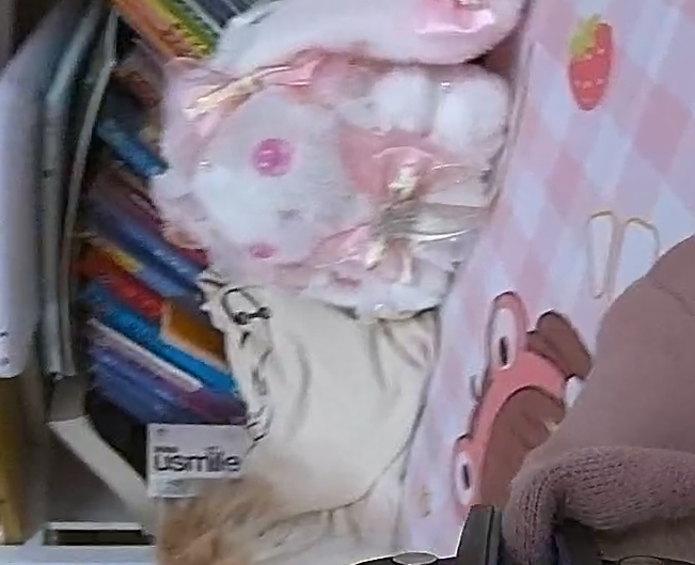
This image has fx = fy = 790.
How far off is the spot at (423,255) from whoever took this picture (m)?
About 0.420m
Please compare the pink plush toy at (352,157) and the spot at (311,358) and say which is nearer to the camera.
The pink plush toy at (352,157)
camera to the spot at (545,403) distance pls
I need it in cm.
About 32.9cm
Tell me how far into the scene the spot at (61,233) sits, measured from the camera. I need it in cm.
About 51.8cm
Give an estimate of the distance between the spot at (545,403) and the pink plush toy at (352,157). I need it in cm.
About 14.5cm
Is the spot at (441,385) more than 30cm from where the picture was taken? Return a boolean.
True
